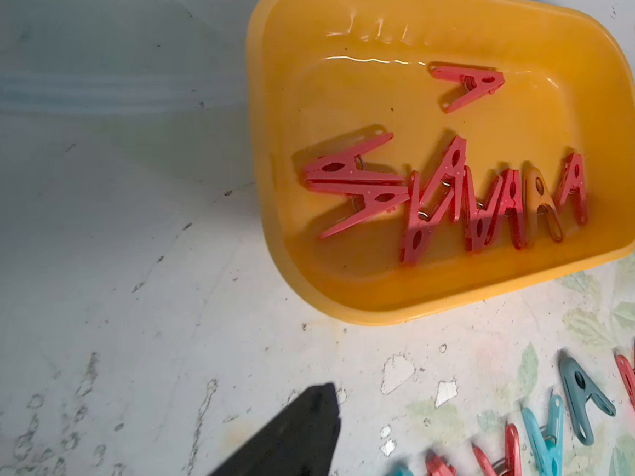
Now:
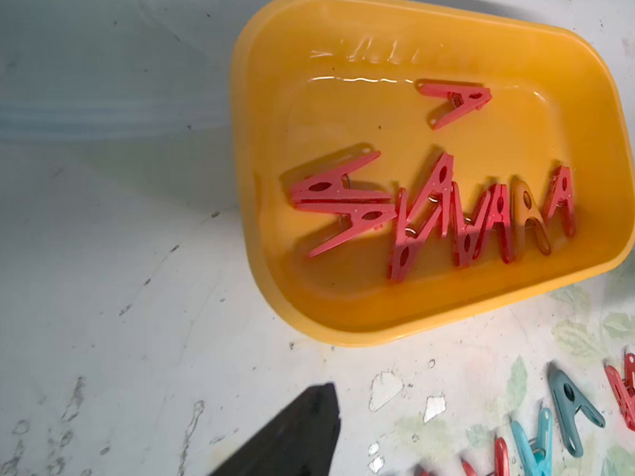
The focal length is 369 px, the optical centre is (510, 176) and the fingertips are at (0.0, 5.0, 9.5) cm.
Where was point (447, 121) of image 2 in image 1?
[459, 105]
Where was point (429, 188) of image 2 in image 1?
[442, 171]
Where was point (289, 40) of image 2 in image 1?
[302, 17]
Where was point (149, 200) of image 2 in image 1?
[162, 177]
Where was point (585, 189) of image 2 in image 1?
[598, 176]
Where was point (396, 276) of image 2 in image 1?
[408, 259]
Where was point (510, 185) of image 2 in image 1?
[523, 171]
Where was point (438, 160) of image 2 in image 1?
[451, 144]
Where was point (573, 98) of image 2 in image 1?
[586, 83]
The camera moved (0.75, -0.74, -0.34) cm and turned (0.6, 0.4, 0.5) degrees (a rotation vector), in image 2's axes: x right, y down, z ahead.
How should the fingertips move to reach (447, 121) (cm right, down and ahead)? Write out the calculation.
Same point in image 1: (459, 105)
Lens distortion: small, but non-square pixels can throw off triangulation
Depth by eye ≈ 27.1 cm
Right of the camera ≈ -4.6 cm
Down from the camera ≈ -3.7 cm
From the fingertips = (right, down, depth) - fingertips = (-4.6, -3.7, 27.1) - (0.0, 5.0, 9.5) = (-4.6, -8.7, 17.6) cm
Would closing now pinch that exact spot? no
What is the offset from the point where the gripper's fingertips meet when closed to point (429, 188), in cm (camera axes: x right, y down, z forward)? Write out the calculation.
Same point in image 1: (442, 171)
Lens distortion: small, but non-square pixels can throw off triangulation
Depth by eye ≈ 25.0 cm
Right of the camera = (x - centre x) * depth / focal length = (429 - 510) * 25.0 / 369 = -5.5 cm
Down from the camera = (y - centre y) * depth / focal length = (188 - 176) * 25.0 / 369 = 0.8 cm
From the fingertips = (right, down, depth) - fingertips = (-5.5, 0.8, 25.0) - (0.0, 5.0, 9.5) = (-5.5, -4.2, 15.5) cm
Would closing now pinch that exact spot? no
